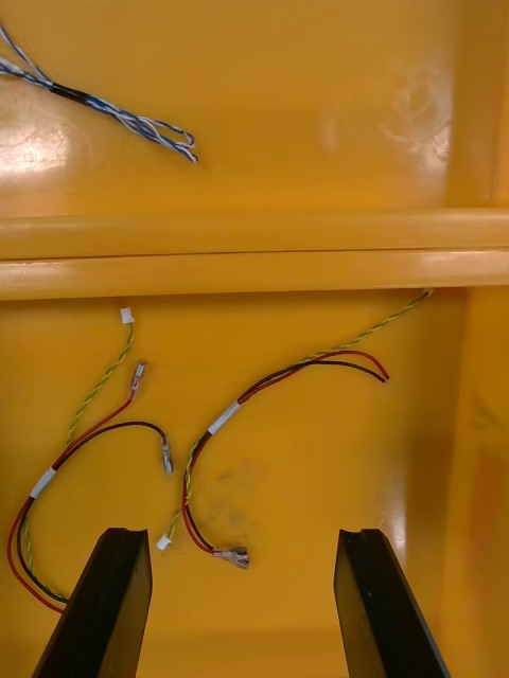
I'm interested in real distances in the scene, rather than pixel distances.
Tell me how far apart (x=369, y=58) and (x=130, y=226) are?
150 mm

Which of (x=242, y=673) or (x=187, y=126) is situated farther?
(x=242, y=673)

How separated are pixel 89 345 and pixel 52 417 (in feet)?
0.16

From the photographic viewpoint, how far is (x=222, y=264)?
162 mm

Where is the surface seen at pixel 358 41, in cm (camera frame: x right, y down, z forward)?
(5.6, -14.7, 20.4)

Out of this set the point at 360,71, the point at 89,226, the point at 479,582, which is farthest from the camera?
the point at 479,582

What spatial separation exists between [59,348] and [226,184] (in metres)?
0.13

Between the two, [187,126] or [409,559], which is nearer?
[187,126]

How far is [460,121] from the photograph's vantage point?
0.21m

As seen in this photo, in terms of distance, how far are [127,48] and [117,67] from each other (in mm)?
10

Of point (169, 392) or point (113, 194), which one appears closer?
point (113, 194)

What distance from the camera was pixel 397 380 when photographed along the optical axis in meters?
0.24

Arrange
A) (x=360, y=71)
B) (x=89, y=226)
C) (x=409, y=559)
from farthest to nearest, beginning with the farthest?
(x=409, y=559) > (x=360, y=71) > (x=89, y=226)

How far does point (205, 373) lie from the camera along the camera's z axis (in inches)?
9.30

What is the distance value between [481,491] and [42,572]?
0.872 feet

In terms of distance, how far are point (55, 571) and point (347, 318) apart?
9.32 inches

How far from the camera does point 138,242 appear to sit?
6.31 inches

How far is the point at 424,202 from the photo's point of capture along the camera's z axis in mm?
221

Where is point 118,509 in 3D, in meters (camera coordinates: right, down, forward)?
(-0.077, 0.103, 0.251)

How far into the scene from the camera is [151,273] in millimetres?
163

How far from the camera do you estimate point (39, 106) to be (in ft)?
0.67

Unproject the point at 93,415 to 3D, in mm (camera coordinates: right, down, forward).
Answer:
(-87, 44, 239)

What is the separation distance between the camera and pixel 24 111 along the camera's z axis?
205 mm
